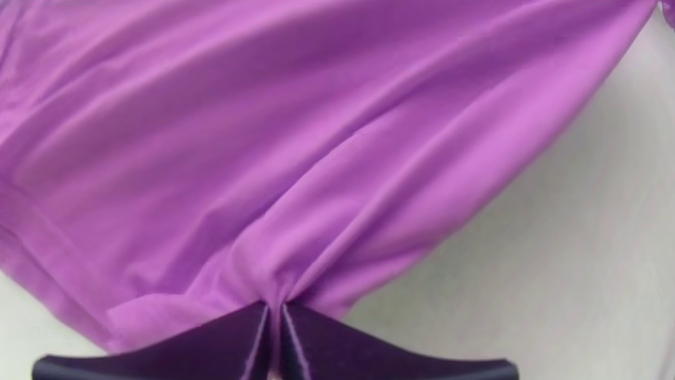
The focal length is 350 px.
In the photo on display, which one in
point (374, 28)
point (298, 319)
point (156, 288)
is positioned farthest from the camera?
point (374, 28)

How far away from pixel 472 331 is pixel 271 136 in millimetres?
146

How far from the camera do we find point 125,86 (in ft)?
0.476

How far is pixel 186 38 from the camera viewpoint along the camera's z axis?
6.10 inches

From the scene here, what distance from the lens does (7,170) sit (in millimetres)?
133

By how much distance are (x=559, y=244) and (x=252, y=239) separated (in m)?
0.190

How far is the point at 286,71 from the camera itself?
0.511 ft

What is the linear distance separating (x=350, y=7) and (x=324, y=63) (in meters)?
0.034

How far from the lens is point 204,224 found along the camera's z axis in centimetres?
14.2

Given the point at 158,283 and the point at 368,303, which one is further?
the point at 368,303

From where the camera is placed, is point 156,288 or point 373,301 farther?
point 373,301

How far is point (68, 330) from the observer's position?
0.430 feet

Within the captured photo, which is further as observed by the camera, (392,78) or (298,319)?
(392,78)

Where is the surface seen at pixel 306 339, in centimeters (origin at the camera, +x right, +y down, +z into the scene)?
(-0.6, 3.0, 6.6)

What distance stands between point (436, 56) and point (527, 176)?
9.6 centimetres

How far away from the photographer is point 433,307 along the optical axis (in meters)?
0.168

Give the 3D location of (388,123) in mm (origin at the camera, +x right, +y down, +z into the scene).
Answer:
(23, -29, 149)

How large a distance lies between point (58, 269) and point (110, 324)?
42 millimetres

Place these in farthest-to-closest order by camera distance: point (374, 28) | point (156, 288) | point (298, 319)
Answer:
point (374, 28)
point (156, 288)
point (298, 319)

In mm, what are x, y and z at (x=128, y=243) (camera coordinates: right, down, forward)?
(-97, 24, 139)

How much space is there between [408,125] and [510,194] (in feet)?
0.288

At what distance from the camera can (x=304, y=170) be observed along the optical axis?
146 mm

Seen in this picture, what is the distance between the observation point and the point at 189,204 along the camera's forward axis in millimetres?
145
